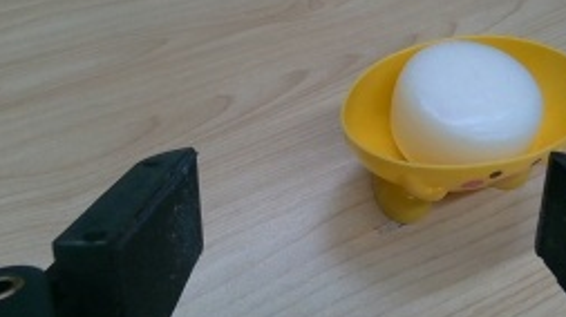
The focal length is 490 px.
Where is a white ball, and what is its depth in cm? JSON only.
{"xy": [468, 99], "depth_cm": 20.6}
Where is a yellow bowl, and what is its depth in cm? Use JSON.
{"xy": [412, 184], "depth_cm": 20.4}
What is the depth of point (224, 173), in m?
0.25
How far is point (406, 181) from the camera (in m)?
0.20
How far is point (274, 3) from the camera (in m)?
0.34
